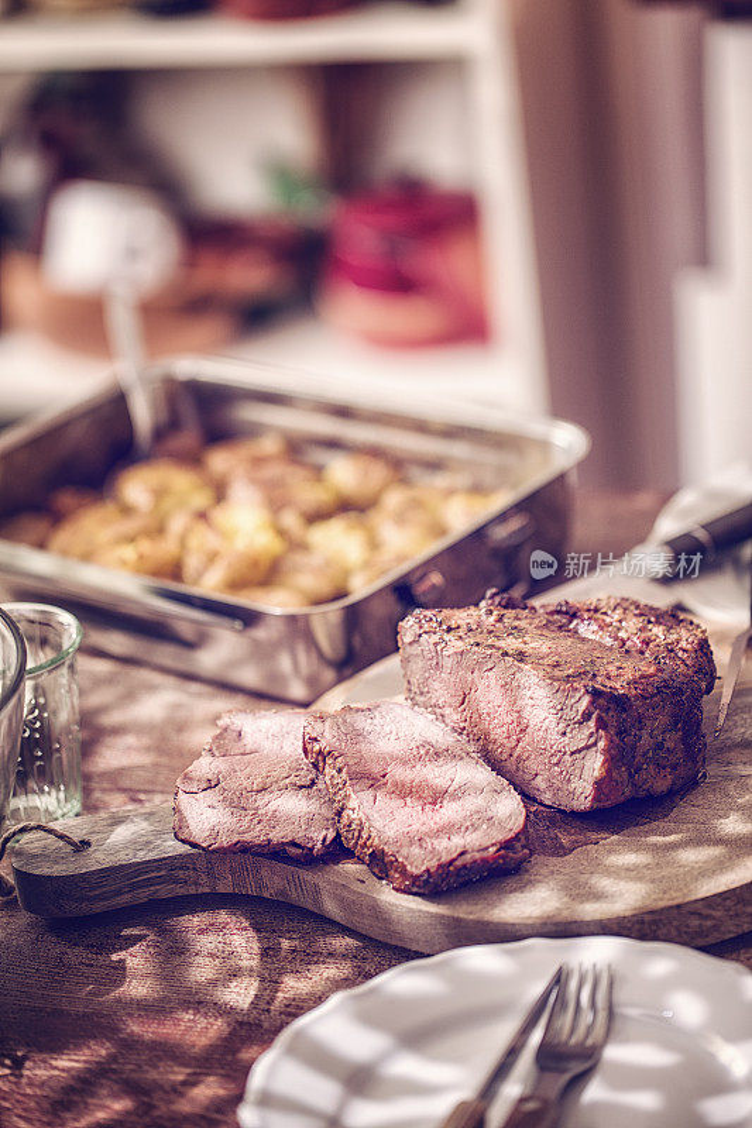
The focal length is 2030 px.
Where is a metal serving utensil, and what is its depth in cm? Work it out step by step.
Location: (116, 274)
Opposite edges: (91, 181), (147, 457)
Size in the image = √((147 − 91)² + (457 − 181)²) = 282 px
Physical size ≈ 19.5 cm
Depth = focal length × physical size / size in the image = 2030 × 19.5 / 282 = 140.4 cm
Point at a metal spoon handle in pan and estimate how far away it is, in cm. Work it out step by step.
Location: (130, 361)
Opposite edges: (116, 281), (147, 457)
Size in the image = √((147 − 116)² + (457 − 281)²) = 179 px
Physical size ≈ 11.1 cm
Depth = focal length × physical size / size in the image = 2030 × 11.1 / 179 = 125.9 cm
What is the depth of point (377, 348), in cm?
171.5
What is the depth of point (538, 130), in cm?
157.6
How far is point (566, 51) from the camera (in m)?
1.606
